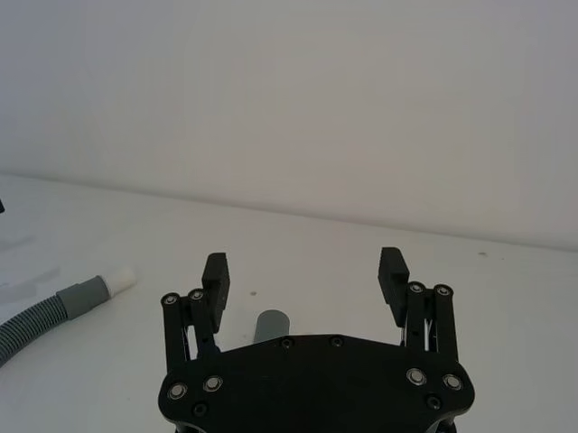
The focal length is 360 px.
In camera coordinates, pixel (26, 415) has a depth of 9.6 inches.
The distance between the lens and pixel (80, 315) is 12.4 inches.
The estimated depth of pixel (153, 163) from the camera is 19.1 inches.
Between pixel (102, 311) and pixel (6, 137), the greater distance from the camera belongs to pixel (6, 137).
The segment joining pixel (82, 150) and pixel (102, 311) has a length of 11.0 inches.
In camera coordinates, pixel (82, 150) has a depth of 19.6 inches.
